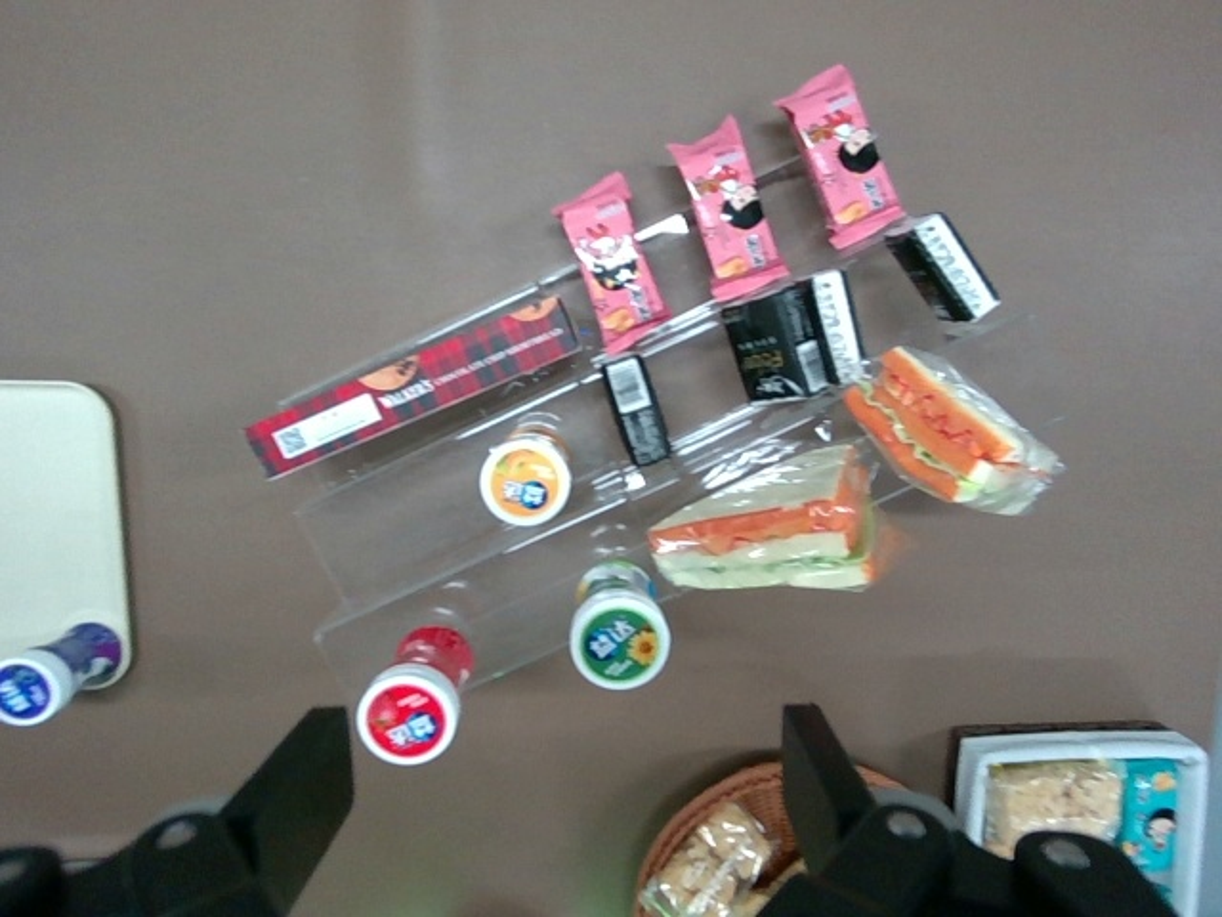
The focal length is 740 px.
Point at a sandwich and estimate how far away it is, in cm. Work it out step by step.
Position in the image: (944, 434)
Edges: (908, 482), (985, 394)
Apparent size = sqrt((985 - 908)^2 + (482 - 394)^2) = 117 px
True size ≈ 6.5 cm
Depth = focal length * true size / apparent size = 740 * 6.5 / 117 = 41.1 cm
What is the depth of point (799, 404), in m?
0.492
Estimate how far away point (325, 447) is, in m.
0.510
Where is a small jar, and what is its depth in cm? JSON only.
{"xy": [409, 711], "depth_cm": 41.2}
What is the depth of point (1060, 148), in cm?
60.3
